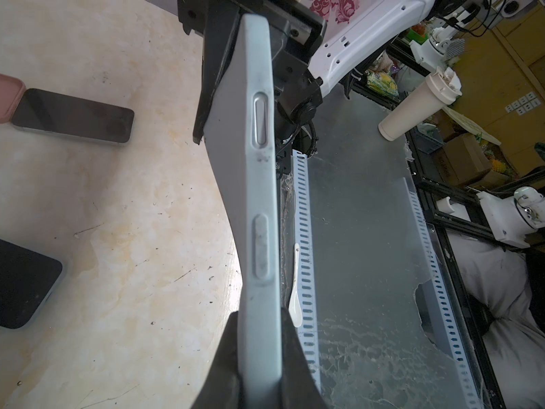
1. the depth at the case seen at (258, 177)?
around 7.2 cm
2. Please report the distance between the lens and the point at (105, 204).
around 30.8 cm
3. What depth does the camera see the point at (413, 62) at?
around 109.6 cm
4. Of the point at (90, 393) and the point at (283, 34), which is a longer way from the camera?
the point at (90, 393)
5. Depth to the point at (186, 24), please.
around 17.1 cm
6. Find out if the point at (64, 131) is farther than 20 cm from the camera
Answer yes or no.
yes
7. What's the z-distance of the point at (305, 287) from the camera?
around 40.4 cm
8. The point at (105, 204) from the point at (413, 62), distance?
around 134.4 cm
